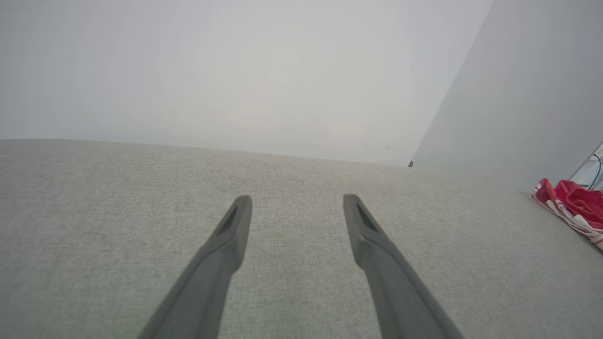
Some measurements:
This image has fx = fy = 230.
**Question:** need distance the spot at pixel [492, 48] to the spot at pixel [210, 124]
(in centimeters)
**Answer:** Approx. 65.6 cm

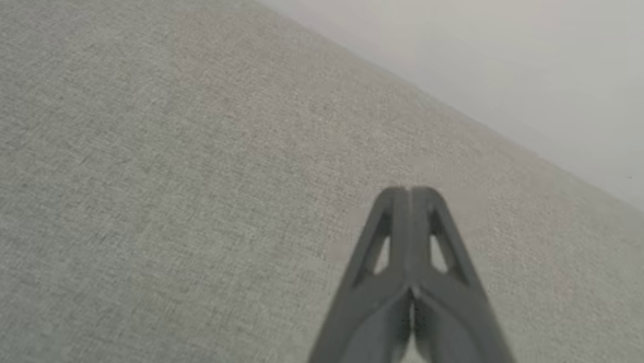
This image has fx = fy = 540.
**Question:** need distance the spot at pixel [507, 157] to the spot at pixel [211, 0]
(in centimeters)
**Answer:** Approx. 24.5 cm

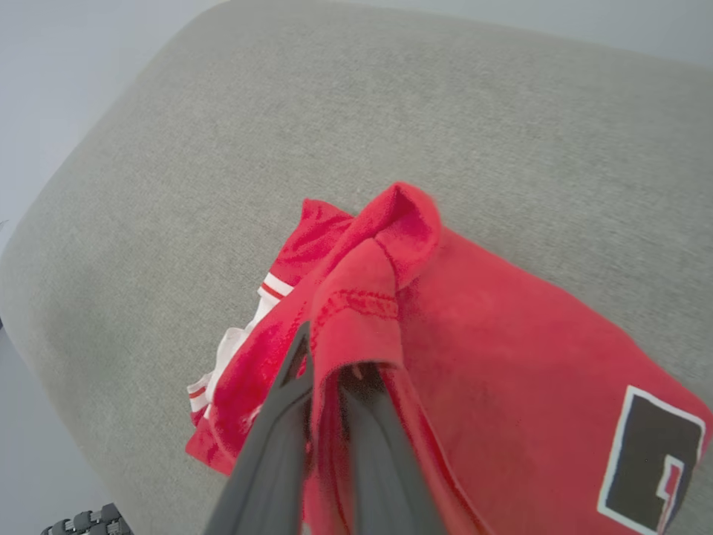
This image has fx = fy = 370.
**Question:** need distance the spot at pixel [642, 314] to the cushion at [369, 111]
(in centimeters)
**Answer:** Approx. 22.5 cm

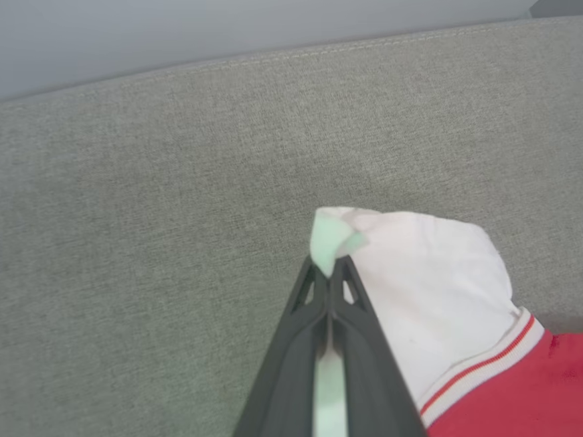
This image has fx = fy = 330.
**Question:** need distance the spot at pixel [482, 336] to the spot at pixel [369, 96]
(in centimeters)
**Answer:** Approx. 15.0 cm

